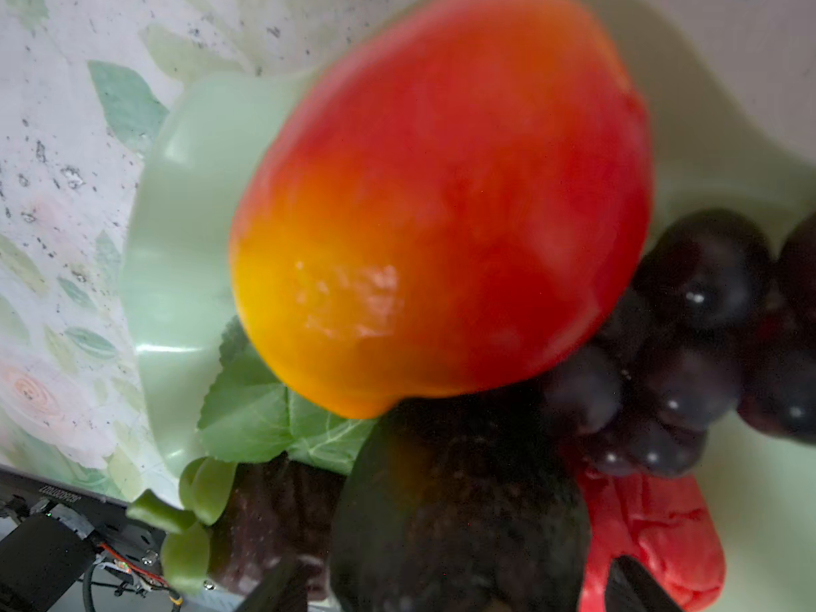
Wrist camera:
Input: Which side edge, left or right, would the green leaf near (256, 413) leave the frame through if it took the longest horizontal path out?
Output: right
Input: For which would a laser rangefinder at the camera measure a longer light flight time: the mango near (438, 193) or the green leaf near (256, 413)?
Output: the green leaf
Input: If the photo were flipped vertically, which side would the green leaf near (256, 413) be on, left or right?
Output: left
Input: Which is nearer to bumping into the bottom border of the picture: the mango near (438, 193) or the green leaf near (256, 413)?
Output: the green leaf
